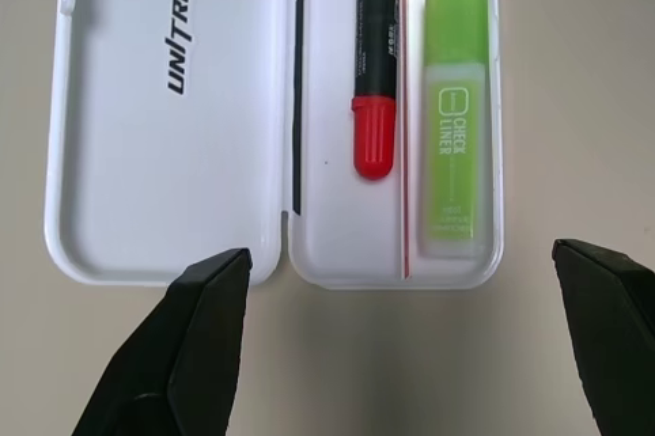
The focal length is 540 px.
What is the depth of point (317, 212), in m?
0.230
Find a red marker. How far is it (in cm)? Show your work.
Location: (375, 105)
Edge pixels: (356, 47), (398, 48)
Apparent size = sqrt((398 - 356)^2 + (48 - 47)^2) = 42 px
Physical size ≈ 1.8 cm
Depth = focal length * physical size / apparent size = 540 * 1.8 / 42 = 23.1 cm
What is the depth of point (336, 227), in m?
0.228
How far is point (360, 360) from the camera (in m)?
0.220
